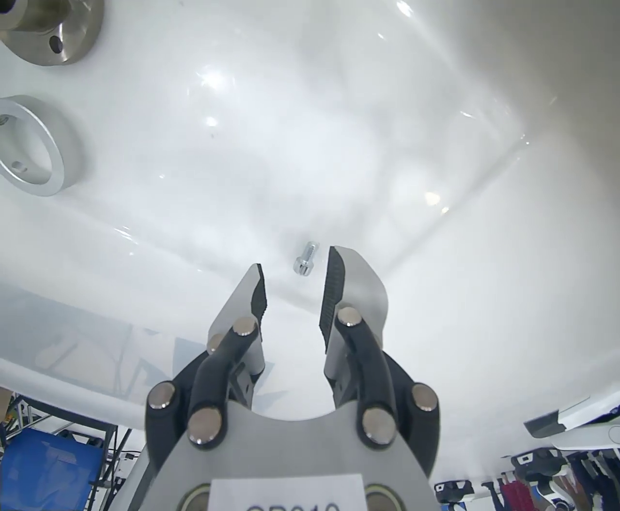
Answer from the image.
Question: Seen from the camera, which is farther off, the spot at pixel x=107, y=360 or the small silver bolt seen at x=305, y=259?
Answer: The spot at pixel x=107, y=360.

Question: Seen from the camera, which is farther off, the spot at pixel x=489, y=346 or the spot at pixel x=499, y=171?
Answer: The spot at pixel x=489, y=346.

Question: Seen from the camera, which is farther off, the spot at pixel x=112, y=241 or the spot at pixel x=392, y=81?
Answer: The spot at pixel x=112, y=241.

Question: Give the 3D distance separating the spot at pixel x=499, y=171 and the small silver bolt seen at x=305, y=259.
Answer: 12.9cm.

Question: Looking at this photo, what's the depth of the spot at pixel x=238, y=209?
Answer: 14.9cm.

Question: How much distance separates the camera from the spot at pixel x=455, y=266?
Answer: 17.0cm.

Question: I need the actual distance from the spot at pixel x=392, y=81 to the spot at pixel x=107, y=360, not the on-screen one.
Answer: 38.2cm.

